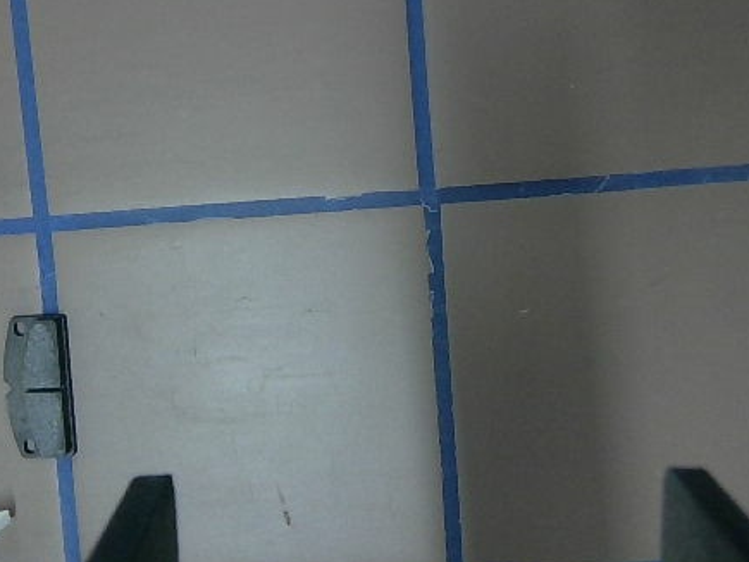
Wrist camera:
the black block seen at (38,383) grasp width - 4 centimetres.
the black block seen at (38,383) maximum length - 9 centimetres.
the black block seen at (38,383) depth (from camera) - 49 centimetres.
